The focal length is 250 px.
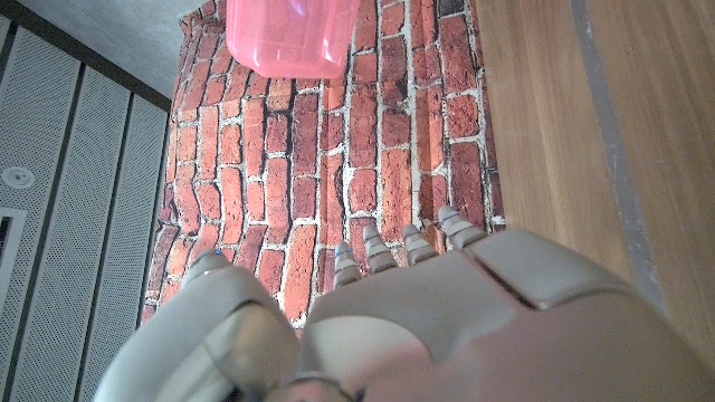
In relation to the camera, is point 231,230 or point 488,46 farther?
point 231,230

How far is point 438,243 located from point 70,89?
1592 mm

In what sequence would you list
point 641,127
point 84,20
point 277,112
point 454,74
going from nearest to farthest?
point 641,127 → point 454,74 → point 277,112 → point 84,20

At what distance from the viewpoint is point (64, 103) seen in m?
1.05

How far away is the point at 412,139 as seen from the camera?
1.660 ft

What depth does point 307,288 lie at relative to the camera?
1.645 ft

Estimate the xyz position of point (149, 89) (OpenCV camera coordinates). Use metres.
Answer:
(-1.106, -0.591, 1.356)

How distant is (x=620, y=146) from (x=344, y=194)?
400 mm

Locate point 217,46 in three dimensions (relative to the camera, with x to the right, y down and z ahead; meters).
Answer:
(-0.388, -0.428, 0.717)

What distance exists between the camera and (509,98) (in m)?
0.38

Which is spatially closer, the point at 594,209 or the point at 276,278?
the point at 594,209

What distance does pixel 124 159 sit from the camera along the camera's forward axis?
121.3 centimetres

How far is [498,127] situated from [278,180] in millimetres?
451

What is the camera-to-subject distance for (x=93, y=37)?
1.09 meters

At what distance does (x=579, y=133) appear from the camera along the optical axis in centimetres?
23.0

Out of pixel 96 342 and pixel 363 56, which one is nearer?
pixel 363 56

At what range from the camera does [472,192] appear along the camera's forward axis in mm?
457

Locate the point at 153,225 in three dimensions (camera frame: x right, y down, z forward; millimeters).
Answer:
(-1026, 82, 1287)

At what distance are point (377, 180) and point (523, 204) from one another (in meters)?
0.25

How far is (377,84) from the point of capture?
561mm

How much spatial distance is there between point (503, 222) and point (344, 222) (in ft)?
0.95

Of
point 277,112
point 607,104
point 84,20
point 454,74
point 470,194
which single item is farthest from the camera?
point 84,20

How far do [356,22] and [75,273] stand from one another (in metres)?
1.36
